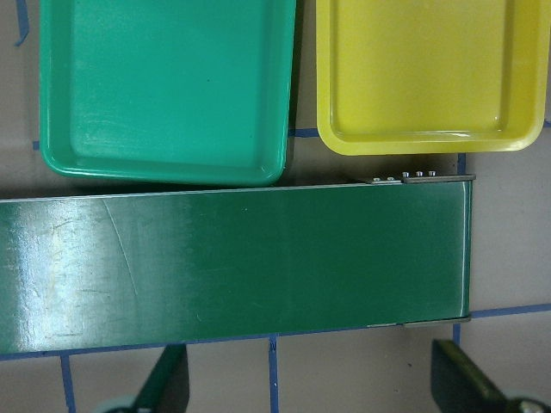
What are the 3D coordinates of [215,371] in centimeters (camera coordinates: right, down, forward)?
(-7.9, 20.4, 48.5)

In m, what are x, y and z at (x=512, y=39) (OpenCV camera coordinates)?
(0.267, -0.190, 0.456)

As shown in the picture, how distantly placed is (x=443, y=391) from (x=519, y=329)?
476 mm

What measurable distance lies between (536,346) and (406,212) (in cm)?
30.2

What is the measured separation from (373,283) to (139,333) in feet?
0.800

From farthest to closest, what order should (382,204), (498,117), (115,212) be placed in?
(498,117) > (382,204) > (115,212)

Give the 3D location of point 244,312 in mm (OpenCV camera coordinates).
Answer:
(-37, 112, 407)

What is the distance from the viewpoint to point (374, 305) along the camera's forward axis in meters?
0.420

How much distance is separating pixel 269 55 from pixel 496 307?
1.387 ft

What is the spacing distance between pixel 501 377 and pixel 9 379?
2.020 feet

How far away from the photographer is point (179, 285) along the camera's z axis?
0.398 metres

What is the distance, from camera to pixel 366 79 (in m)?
0.453

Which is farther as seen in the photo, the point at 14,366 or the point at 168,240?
the point at 14,366

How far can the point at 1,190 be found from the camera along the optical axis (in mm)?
433

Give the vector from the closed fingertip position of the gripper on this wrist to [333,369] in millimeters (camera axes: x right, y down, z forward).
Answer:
(56, 149, 341)

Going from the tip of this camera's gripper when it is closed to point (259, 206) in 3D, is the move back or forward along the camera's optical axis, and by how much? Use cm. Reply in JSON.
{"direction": "forward", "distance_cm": 23.6}

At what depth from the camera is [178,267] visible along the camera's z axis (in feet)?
1.298

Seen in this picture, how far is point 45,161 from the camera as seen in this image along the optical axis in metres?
0.409

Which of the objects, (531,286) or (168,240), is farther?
(531,286)

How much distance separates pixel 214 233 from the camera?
39.5 cm

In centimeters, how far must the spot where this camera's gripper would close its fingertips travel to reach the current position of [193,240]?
25.4

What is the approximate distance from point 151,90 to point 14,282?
0.774ft

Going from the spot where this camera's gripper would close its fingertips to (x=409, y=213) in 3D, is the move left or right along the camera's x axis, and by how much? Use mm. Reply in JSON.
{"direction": "right", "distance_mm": 122}

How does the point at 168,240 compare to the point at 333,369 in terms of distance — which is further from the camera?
the point at 333,369

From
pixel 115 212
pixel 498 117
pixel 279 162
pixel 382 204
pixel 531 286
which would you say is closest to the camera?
pixel 115 212

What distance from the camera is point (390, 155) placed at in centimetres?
47.2

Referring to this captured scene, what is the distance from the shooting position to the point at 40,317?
1.273 ft
